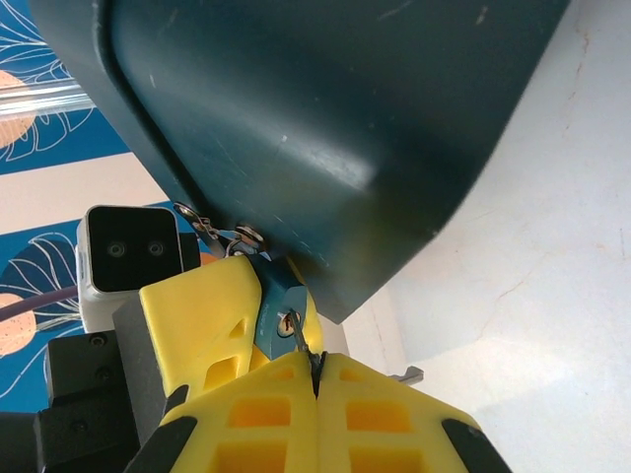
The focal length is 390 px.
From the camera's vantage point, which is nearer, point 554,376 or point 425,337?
point 554,376

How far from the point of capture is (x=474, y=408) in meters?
0.282

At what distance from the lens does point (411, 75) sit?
0.048 m

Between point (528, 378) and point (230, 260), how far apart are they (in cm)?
19.2

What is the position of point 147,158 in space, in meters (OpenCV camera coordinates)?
(-0.041, -0.019, 0.095)

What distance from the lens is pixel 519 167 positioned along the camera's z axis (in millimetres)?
188

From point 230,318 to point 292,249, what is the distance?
0.99 inches

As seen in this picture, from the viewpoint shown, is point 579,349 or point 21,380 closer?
point 579,349

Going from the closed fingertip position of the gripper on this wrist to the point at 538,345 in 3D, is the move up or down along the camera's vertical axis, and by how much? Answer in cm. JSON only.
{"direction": "down", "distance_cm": 2.4}

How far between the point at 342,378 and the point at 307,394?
0.011 meters

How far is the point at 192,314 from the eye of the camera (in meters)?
0.108

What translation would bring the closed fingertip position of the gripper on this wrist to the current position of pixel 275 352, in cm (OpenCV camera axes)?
(-1.2, 0.0, 1.8)

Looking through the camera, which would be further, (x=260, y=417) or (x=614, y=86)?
(x=614, y=86)

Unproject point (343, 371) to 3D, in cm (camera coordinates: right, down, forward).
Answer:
(0.6, 2.8, 8.1)

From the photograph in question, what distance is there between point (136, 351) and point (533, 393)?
208 mm

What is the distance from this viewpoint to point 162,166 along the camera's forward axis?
95 millimetres

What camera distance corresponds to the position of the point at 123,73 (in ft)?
0.221

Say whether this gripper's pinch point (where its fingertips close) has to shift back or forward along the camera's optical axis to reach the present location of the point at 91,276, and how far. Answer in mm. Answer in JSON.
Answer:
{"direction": "forward", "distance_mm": 71}

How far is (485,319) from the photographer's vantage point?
0.801 feet

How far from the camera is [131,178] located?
727mm

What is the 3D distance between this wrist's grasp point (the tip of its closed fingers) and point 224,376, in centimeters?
3.6

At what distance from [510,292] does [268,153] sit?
0.197m

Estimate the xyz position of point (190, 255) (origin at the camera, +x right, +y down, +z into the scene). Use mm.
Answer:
(-63, 10, 200)

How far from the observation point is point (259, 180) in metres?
0.075

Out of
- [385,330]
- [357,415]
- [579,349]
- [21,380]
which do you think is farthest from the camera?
[21,380]

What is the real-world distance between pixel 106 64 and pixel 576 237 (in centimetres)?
18.1

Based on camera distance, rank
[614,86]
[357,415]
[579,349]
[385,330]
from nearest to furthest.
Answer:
[357,415] < [614,86] < [579,349] < [385,330]
